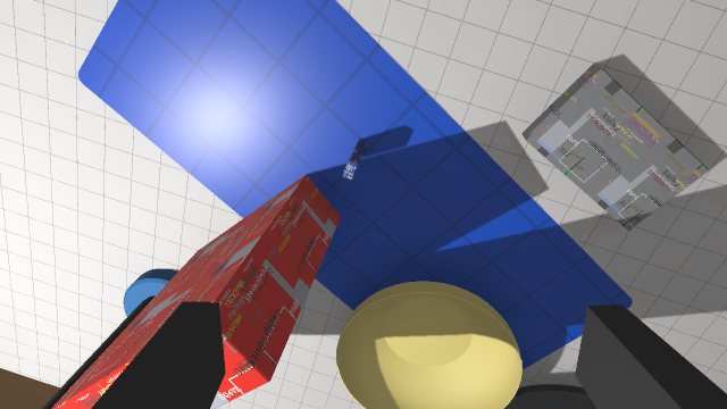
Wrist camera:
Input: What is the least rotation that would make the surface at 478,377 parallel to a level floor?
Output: 38°
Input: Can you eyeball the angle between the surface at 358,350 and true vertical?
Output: 47°
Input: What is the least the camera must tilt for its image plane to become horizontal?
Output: 26°
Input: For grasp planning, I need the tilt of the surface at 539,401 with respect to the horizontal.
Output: 0°
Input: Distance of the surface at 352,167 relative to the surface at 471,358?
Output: 9.5 inches
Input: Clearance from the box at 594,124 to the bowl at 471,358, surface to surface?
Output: 4.7 inches
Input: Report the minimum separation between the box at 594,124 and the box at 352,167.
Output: 4.8 inches
